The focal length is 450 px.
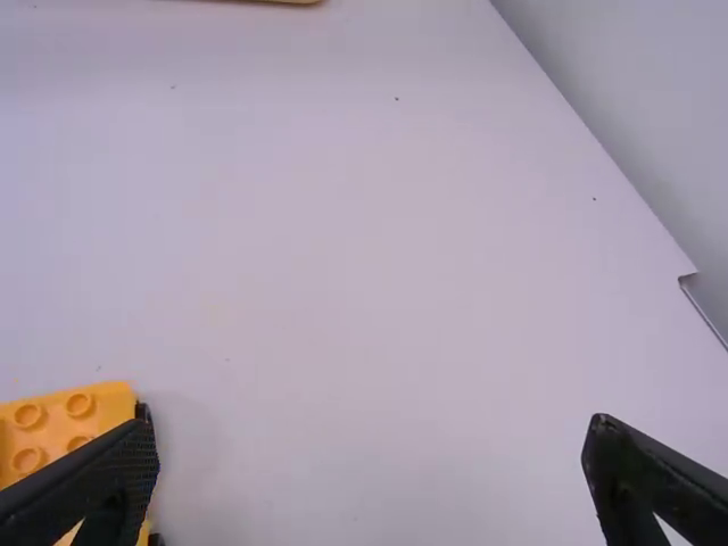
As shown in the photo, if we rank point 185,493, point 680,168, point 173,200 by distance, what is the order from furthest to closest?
point 680,168, point 173,200, point 185,493

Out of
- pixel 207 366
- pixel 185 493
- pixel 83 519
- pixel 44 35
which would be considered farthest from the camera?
pixel 44 35

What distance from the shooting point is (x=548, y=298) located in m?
0.281

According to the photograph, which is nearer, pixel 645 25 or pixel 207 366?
pixel 207 366

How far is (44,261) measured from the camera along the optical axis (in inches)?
8.37

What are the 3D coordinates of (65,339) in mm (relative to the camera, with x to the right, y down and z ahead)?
(-133, 27, 197)

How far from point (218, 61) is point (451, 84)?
0.620ft

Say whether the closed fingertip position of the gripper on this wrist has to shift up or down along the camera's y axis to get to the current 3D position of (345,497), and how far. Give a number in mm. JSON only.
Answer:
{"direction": "down", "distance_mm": 60}

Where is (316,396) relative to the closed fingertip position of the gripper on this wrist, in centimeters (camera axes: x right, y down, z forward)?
(-2.4, 2.1, 11.7)

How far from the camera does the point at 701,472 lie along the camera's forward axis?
0.220 ft

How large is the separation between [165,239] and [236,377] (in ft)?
0.279

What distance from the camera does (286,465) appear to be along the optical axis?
0.193 m

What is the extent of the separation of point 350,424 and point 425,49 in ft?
1.117

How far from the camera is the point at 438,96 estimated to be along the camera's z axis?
366 mm

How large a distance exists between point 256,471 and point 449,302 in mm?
137

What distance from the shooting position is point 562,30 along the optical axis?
17.22 inches

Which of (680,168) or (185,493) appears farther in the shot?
(680,168)

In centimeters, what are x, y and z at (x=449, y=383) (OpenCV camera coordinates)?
(4.4, 5.5, 23.3)

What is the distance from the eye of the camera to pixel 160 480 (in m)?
0.178

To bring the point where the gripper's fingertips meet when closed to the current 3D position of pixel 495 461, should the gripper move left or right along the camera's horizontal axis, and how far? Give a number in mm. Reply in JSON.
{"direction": "right", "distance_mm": 63}

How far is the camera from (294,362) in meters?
0.217

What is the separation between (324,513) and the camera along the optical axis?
7.35 inches

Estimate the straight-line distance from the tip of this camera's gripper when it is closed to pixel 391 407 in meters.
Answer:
0.127

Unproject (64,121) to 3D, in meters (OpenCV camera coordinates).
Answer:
(-0.176, -0.092, 0.258)

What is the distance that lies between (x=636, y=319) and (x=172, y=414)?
11.13 inches

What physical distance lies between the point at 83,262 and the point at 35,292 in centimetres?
2.4

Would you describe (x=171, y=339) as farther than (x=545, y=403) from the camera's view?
No
